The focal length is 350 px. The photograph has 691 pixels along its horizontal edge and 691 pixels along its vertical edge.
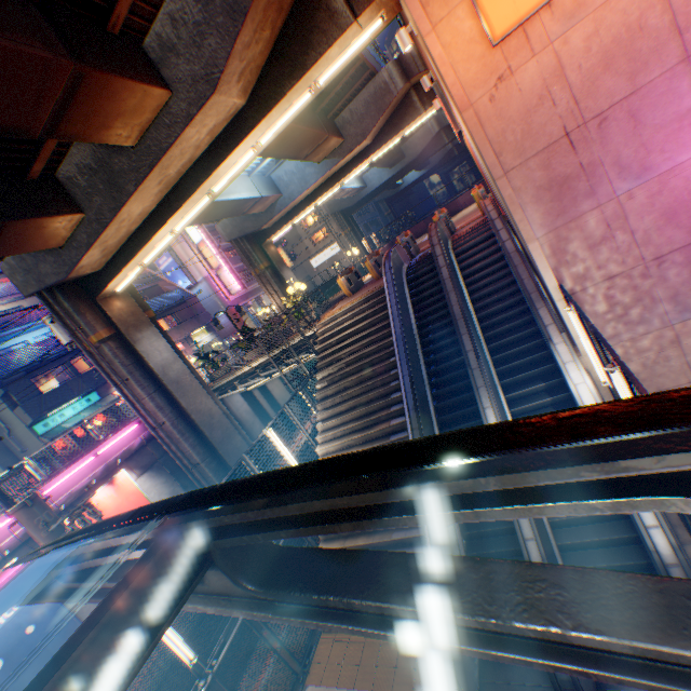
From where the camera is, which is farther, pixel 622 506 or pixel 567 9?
pixel 567 9

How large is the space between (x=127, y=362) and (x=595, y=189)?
57.5ft

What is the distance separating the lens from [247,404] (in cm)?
2191

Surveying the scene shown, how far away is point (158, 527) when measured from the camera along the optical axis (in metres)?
2.07

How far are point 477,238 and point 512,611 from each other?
1239 centimetres

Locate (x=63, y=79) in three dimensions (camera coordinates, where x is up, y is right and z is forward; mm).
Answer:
(5320, -5644, 6906)

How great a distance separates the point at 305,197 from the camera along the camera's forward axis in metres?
24.2

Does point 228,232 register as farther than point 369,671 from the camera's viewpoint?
Yes

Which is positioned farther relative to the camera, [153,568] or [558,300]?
[558,300]

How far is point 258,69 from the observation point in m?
9.21

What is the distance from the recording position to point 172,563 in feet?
6.63

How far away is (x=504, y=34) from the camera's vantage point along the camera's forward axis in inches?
244

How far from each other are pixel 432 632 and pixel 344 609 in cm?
49

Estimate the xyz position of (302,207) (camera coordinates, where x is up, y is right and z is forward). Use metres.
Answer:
(9.92, -3.07, 24.89)

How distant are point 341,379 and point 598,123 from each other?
978cm

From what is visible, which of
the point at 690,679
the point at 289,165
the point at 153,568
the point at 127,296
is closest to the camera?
the point at 690,679

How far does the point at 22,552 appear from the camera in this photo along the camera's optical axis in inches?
481

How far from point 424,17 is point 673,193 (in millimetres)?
5697

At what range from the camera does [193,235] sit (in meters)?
39.5

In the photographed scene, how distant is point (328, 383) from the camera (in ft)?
43.7

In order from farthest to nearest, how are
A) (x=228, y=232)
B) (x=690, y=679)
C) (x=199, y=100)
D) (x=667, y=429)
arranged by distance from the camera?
(x=228, y=232), (x=199, y=100), (x=690, y=679), (x=667, y=429)

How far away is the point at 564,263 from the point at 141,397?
16934mm

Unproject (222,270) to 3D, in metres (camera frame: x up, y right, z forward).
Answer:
(8.74, -14.28, 40.25)
